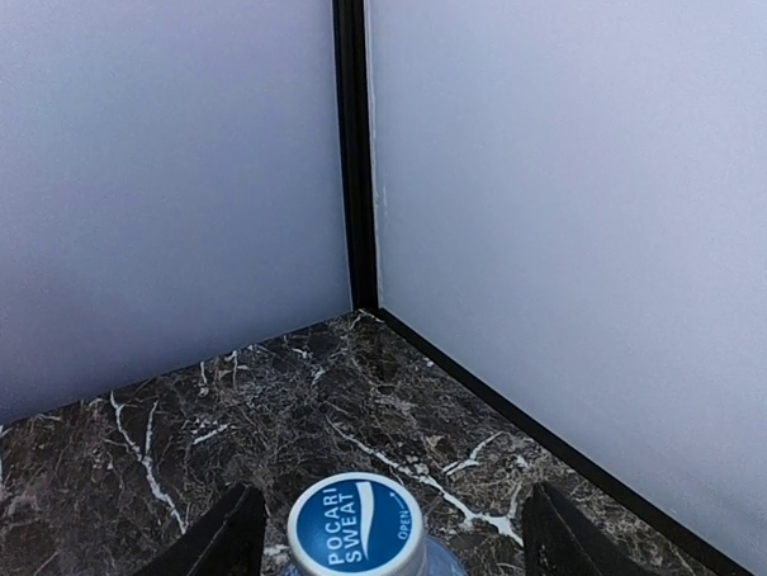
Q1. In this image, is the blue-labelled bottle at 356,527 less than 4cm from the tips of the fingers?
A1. Yes.

